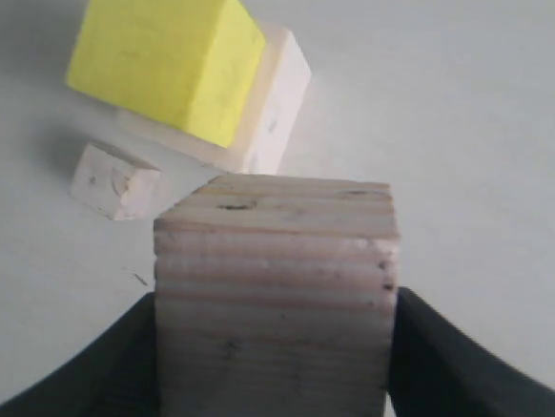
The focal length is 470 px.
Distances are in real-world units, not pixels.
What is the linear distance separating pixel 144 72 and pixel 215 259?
0.13 metres

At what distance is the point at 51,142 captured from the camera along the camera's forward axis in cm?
36.8

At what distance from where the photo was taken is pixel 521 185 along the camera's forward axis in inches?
11.56

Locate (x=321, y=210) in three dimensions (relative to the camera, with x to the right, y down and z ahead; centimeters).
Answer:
(1.0, 0.0, 10.4)

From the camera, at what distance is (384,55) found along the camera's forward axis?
1.015ft

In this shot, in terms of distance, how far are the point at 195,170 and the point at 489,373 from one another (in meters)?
0.28

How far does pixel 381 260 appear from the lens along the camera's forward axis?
0.09 metres

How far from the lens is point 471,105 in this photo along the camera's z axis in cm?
29.9

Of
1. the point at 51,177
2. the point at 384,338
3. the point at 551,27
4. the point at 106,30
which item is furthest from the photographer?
the point at 51,177

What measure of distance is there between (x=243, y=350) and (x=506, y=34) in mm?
283

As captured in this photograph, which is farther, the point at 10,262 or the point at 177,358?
the point at 10,262

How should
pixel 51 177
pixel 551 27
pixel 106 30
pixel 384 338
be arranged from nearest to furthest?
pixel 384 338 < pixel 106 30 < pixel 551 27 < pixel 51 177

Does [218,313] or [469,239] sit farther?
[469,239]

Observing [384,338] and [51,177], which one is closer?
[384,338]

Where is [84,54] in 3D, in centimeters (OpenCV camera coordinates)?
(-8.3, -6.6, 20.0)

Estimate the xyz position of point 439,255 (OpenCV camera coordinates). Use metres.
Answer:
(0.103, 0.030, 0.304)

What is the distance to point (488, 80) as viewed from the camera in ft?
0.97

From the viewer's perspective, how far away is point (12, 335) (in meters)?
0.38

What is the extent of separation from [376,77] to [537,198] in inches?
4.91

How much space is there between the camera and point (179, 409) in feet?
0.34

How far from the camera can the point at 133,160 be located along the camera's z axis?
0.33m

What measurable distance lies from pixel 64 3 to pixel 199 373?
0.36 meters
